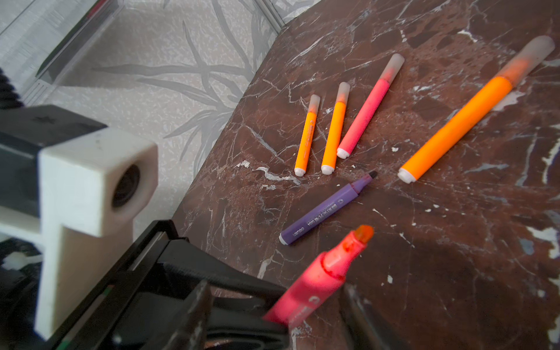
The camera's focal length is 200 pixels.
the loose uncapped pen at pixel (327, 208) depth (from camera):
0.21 metres
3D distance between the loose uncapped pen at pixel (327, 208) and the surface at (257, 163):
0.19 metres
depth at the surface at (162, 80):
0.53 metres
